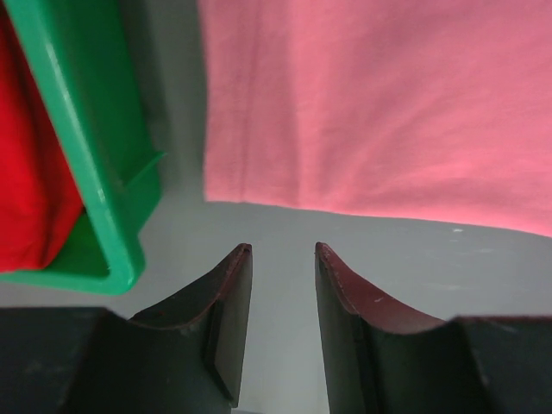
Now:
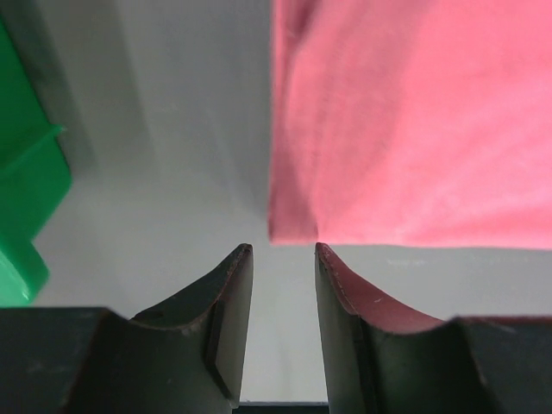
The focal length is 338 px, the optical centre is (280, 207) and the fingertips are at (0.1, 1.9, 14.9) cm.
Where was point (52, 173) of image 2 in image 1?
[151, 188]
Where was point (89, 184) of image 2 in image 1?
[174, 197]
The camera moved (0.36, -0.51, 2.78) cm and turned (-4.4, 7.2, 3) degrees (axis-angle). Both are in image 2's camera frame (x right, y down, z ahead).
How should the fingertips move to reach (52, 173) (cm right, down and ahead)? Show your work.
Same point in image 1: (151, 188)
Lens distortion: small
Without the rotation = (151, 188) rotated by (4.4, -7.2, -3) degrees = (97, 168)
Shift in x = 97 - 52 = 45 px
Pixels from centre = 97 - 280 = -183 px
Depth = (focal length × move right - pixels from centre × move ahead) / shift = (338 × 0.36 - (-183) × 2.78) / 45 = (121.68 - (-508.74)) / 45 = 630.42 / 45 = 14.0 cm
Right of the camera ≈ -9.6 cm
Down from the camera ≈ -1.4 cm
From the fingertips = (right, down, depth) - fingertips = (-9.6, -1.4, 14.0) - (0.1, 1.9, 14.9) = (-9.7, -3.3, -0.9) cm
If I closed now, would that point be between the fingertips? no
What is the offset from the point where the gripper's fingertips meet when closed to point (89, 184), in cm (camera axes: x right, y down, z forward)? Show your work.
Same point in image 1: (174, 197)
Lens distortion: small
Without the rotation = (174, 197) rotated by (4.4, -7.2, -3) degrees = (123, 177)
Shift in x = 123 - 89 = 34 px
Pixels from centre = 123 - 280 = -157 px
Depth = (focal length × move right - pixels from centre × move ahead) / shift = (338 × 0.36 - (-157) × 2.78) / 34 = (121.68 - (-436.46)) / 34 = 558.14 / 34 = 16.4 cm
Right of the camera = (x - centre x) × depth / focal length = (89 - 280) × 16.4 / 338 = -9.3 cm
Down from the camera = (y - centre y) × depth / focal length = (184 - 207) × 16.4 / 338 = -1.1 cm
From the fingertips = (right, down, depth) - fingertips = (-9.3, -1.1, 16.4) - (0.1, 1.9, 14.9) = (-9.4, -3.0, 1.5) cm
If I closed now, would that point be between the fingertips? no
